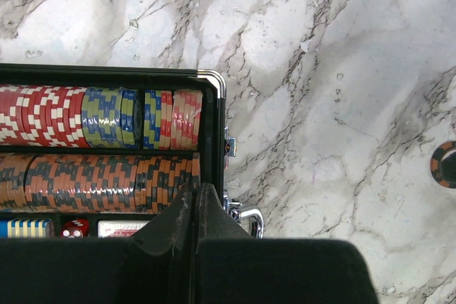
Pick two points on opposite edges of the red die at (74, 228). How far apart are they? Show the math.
Actual size ≈ 1.8 cm
Edge pixels: (62, 228), (88, 228)
Apparent size = 88 - 62 = 26 px
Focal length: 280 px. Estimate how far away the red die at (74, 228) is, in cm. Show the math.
Distance from the camera = focal length · actual size / apparent size = 280 · 1.8 / 26 = 19.4 cm
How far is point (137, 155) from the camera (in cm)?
18.4
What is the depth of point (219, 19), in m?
0.211
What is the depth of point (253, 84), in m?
0.216
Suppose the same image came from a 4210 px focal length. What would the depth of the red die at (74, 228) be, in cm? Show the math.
Distance from the camera = focal length · actual size / apparent size = 4210 · 1.8 / 26 = 291.5 cm
